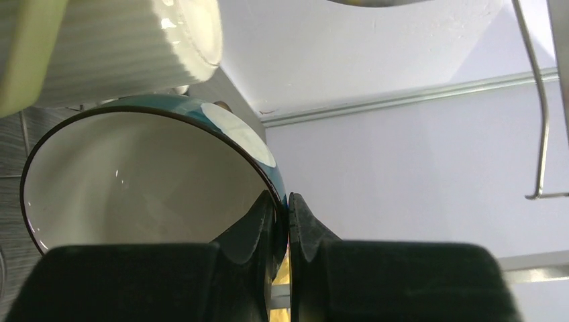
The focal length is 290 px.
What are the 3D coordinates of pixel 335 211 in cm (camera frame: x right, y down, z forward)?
(15.6, 14.8, 87.9)

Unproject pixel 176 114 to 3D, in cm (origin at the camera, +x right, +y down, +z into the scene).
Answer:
(-4.4, -2.0, 11.7)

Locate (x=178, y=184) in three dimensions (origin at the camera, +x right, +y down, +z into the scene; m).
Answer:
(-0.063, 0.013, 0.171)

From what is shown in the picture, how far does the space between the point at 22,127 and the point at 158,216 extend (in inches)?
4.47

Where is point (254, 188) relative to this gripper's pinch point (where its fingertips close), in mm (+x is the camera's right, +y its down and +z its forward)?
(-13, -4, 5)

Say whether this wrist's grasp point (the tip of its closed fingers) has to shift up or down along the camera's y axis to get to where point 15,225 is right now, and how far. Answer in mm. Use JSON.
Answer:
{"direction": "down", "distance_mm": 21}

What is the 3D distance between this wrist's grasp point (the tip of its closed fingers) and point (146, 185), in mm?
80

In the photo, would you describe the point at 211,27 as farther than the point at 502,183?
No

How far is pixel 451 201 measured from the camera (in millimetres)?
825

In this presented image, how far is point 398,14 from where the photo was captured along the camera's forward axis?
0.555 m

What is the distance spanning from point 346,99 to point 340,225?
1.252 ft

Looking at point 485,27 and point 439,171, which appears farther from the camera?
point 439,171

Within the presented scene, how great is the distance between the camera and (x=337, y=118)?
94.2 centimetres

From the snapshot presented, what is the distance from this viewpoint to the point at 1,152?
0.176 metres

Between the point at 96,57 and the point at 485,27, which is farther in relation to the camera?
the point at 485,27

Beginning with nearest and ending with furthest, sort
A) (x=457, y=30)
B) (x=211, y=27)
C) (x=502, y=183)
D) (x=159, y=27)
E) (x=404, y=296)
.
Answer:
(x=404, y=296) → (x=159, y=27) → (x=211, y=27) → (x=457, y=30) → (x=502, y=183)

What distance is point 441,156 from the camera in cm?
85.7

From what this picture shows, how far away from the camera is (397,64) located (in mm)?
727

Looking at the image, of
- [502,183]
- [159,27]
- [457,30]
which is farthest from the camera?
[502,183]

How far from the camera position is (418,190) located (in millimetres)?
848

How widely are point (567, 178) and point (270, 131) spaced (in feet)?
2.798

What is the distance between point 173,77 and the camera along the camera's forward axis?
138 millimetres

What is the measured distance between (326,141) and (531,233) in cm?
61.1

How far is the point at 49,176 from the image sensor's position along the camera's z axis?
137mm

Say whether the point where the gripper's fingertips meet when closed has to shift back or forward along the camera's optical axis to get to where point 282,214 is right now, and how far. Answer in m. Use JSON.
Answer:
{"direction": "back", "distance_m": 0.025}

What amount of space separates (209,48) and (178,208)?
0.307ft

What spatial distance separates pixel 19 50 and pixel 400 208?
886 mm
